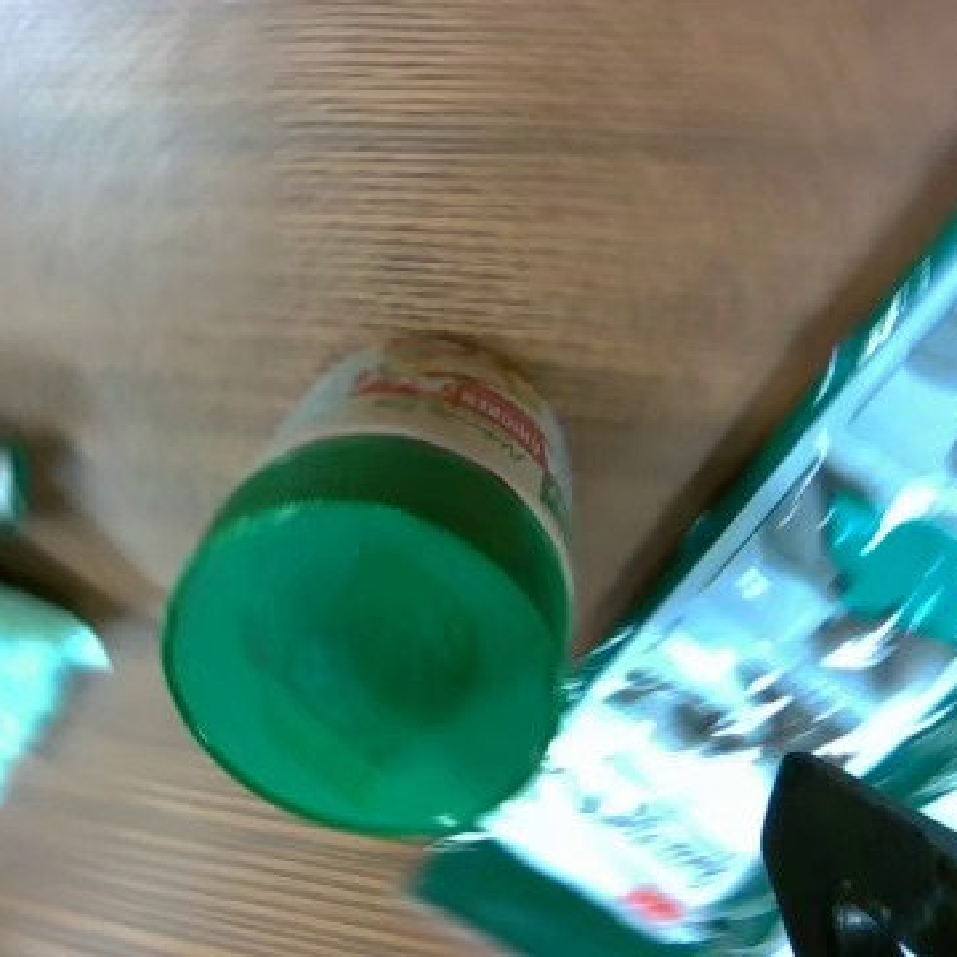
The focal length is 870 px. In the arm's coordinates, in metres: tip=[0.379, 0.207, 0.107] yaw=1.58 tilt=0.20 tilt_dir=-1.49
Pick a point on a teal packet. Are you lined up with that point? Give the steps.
Teal packet: pixel (918, 615)
Where the gripper would land: (387, 653)
Offset right in the picture ≈ 0.102 m
Offset up in the picture ≈ -0.033 m (measured parallel to the ground, though from here the point appears above the landing spot)
Picture right, in the arm's axes = (cos(yaw), sin(yaw)) = (cos(1.58), sin(1.58)) = (-0.009, 1.000)
Picture up, in the arm's axes = (-sin(yaw), cos(yaw)) = (-1.000, -0.009)
Move = offset right × picture right + offset up × picture up = 0.102 × (-0.009, 1.000) + (-0.033) × (-1.000, -0.009) = (0.032, 0.102) m
New position = tip + move = (0.379, 0.207) + (0.032, 0.102) = (0.411, 0.309) m
Length of the move = √(0.032² + 0.102²) = 0.107 m
Lined up (within 0.02 m)? 0.107 ≥ 0.02, so no
